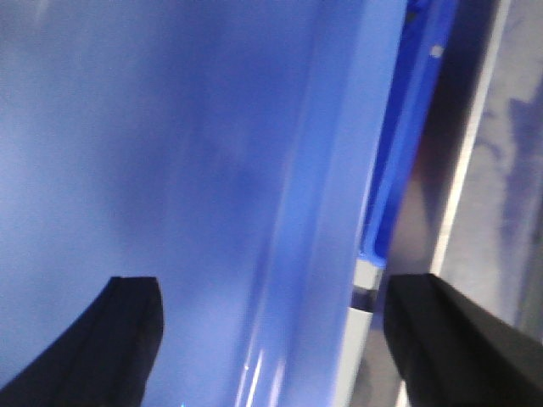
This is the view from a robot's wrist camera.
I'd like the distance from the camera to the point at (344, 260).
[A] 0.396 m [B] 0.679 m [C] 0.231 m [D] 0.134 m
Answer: [D] 0.134 m
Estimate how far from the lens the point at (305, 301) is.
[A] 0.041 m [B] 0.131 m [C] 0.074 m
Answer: [B] 0.131 m
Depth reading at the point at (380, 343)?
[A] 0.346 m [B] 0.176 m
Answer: [B] 0.176 m
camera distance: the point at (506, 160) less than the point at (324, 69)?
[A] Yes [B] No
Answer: [A] Yes
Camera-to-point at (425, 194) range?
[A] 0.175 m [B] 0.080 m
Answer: [A] 0.175 m
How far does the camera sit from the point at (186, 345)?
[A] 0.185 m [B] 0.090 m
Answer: [A] 0.185 m
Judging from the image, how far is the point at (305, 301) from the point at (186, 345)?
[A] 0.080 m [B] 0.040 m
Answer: [A] 0.080 m
